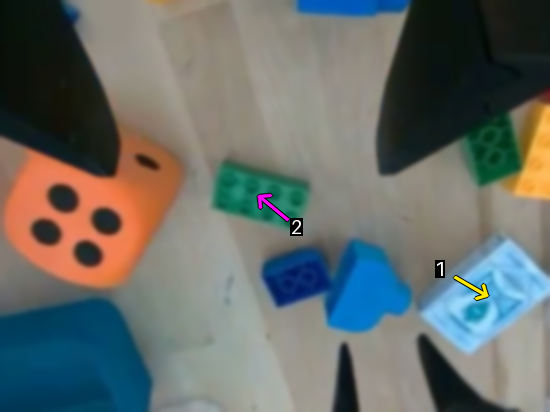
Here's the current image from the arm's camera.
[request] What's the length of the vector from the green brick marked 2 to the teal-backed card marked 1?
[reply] My estimate is 19.7 cm.
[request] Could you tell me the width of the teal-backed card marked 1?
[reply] I'd say 9.1 cm.
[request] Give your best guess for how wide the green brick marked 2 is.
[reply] Roughly 3.5 cm.
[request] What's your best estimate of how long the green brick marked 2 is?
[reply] About 6.5 cm, I think.
